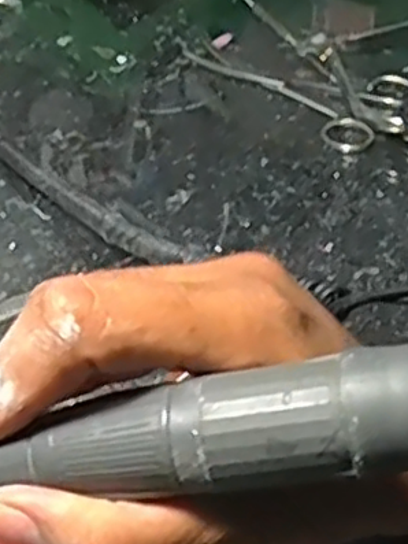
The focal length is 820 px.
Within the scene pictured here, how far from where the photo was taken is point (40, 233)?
40.9 cm

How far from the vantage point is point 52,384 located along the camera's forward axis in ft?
0.605

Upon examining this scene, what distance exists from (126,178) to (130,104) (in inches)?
2.84

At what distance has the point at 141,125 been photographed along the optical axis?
471 millimetres

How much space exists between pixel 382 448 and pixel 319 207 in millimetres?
248

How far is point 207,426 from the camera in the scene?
0.176m

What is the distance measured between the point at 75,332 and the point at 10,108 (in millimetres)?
347

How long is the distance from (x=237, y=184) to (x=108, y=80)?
13.3cm

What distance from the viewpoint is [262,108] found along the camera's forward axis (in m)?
0.473

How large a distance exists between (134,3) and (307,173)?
0.234m

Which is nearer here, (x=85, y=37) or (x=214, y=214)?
(x=214, y=214)

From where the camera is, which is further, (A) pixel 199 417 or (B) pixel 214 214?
(B) pixel 214 214

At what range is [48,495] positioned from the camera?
191 millimetres

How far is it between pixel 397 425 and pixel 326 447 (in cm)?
1.6

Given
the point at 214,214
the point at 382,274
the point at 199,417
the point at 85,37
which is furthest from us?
the point at 85,37

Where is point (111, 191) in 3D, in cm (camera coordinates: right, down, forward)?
(-4.6, -4.0, 42.7)

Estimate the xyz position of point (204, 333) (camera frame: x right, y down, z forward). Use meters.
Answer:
(0.000, 0.014, 0.186)

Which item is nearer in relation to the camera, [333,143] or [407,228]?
[407,228]

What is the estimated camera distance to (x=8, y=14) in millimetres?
583

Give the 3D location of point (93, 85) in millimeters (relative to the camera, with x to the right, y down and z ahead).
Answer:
(-65, -110, 507)

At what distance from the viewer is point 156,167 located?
44.1cm

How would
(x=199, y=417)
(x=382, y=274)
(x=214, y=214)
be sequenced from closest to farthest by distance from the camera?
(x=199, y=417)
(x=382, y=274)
(x=214, y=214)

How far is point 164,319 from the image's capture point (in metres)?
0.183
